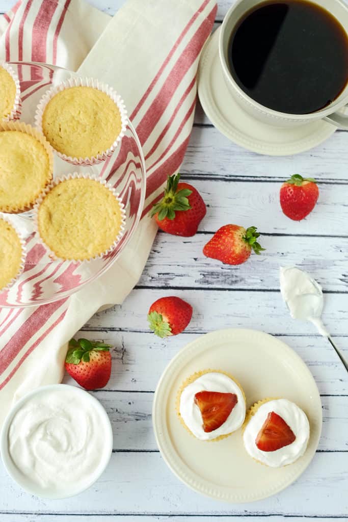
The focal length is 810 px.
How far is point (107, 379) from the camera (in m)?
0.73
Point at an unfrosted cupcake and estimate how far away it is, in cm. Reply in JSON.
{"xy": [82, 120], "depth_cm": 67.8}
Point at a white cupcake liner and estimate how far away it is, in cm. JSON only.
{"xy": [85, 177], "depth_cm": 68.5}
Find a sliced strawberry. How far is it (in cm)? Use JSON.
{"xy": [215, 408], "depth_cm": 70.4}
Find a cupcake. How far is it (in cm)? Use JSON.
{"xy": [79, 218], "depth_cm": 67.5}
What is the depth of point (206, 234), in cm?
76.1
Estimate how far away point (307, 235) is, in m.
0.76
